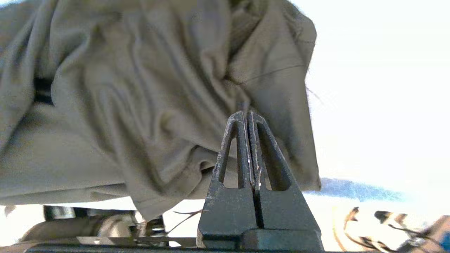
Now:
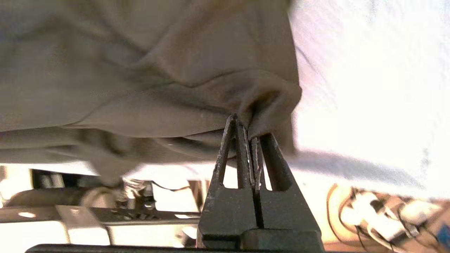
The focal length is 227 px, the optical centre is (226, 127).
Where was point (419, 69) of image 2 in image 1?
[418, 103]
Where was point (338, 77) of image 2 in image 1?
[348, 112]
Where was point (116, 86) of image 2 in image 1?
[156, 132]
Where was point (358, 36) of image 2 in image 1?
[364, 77]
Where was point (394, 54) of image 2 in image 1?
[395, 91]
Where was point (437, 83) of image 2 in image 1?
[434, 114]
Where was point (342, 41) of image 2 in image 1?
[351, 82]
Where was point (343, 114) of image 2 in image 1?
[354, 144]
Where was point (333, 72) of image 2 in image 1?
[344, 108]
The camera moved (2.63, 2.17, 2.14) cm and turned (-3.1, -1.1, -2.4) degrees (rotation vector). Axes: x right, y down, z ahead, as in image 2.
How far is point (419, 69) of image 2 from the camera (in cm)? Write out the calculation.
Same point in image 1: (418, 103)
Lens distortion: small
With the camera's turn undone = (418, 103) rotated by (3.1, 1.1, 2.4) degrees = (428, 98)
Parallax in y = 98 - 69 = 29 px
Pixels from centre = 98 - 127 = -29 px
Depth = (focal length * move down - pixels from centre * move ahead) / parallax = (227 * 2.17 - (-29) * 2.14) / 29 = (492.59 - (-62.06)) / 29 = 554.65 / 29 = 19.1 cm
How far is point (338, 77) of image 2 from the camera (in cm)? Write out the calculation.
Same point in image 1: (348, 112)
Lens distortion: small
With the camera's turn undone = (348, 112) rotated by (3.1, 1.1, 2.4) degrees = (355, 105)
Parallax in y = 105 - 77 = 28 px
Pixels from centre = 105 - 127 = -22 px
Depth = (focal length * move down - pixels from centre * move ahead) / parallax = (227 * 2.17 - (-22) * 2.14) / 28 = (492.59 - (-47.08)) / 28 = 539.67 / 28 = 19.3 cm
